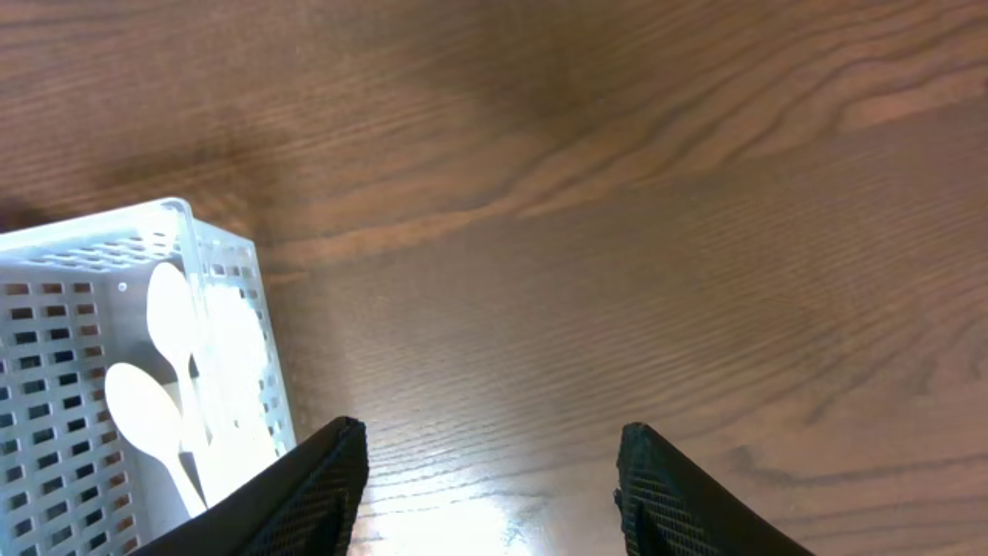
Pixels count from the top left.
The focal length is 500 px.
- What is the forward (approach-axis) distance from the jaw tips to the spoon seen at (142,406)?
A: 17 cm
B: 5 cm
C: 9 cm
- A: 17 cm
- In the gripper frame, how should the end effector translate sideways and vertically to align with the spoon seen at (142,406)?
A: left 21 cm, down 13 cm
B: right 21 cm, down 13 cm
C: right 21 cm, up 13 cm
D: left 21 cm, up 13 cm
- A: left 21 cm, down 13 cm
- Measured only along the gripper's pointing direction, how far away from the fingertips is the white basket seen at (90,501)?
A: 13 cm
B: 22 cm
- A: 13 cm
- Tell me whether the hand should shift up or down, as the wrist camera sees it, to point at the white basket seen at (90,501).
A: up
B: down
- B: down
